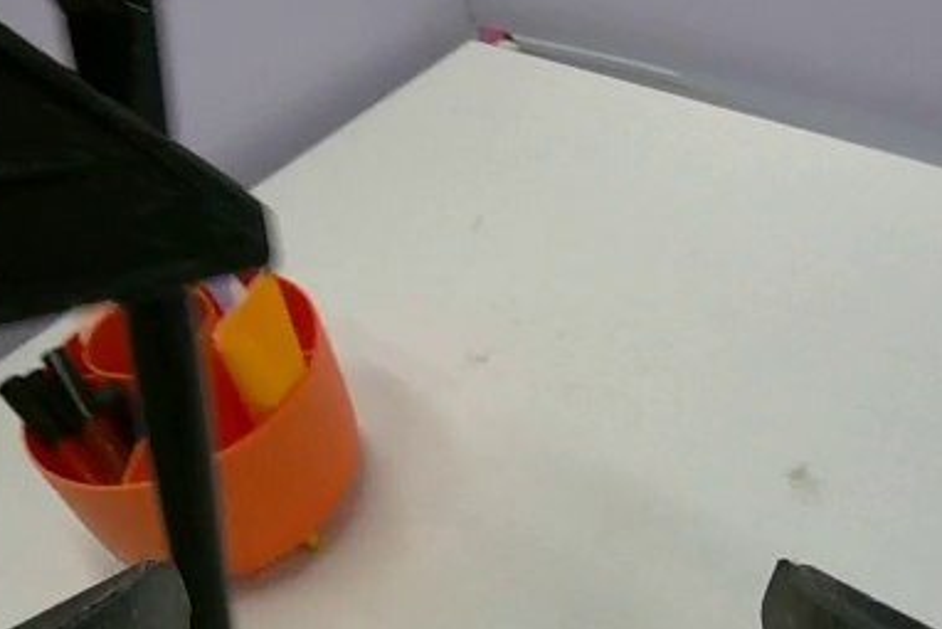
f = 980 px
The gap from the gripper tips to the orange tub at pixel [294, 477] is around 30.6 centimeters.
The distance from the fingertips to the yellow-orange tube at pixel [257, 341] is 28.2 centimeters.
